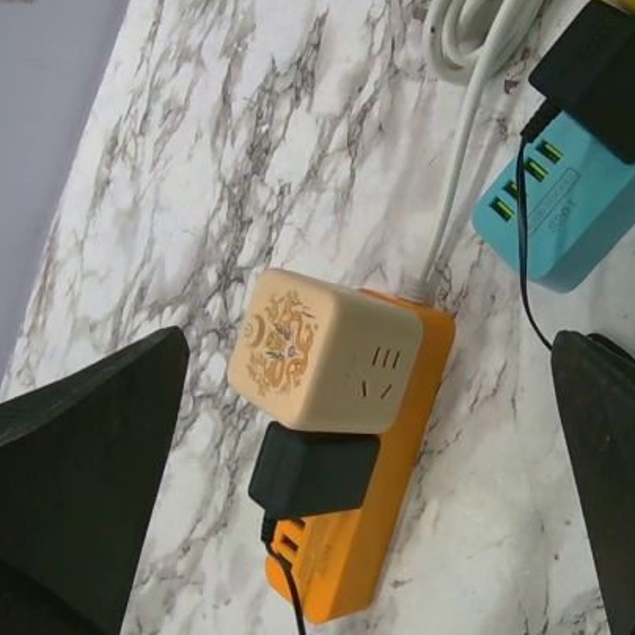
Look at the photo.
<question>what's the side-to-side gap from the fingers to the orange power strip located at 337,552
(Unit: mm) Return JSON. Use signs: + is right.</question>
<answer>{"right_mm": -21}</answer>
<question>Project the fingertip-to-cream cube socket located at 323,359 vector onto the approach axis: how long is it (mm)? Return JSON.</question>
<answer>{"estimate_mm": 43}</answer>
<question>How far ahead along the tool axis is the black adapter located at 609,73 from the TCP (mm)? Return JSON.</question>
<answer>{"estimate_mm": 92}</answer>
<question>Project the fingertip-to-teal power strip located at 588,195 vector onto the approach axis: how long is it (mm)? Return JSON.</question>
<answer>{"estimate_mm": 96}</answer>
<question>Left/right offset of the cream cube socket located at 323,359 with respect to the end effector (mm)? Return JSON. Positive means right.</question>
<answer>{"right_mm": -21}</answer>
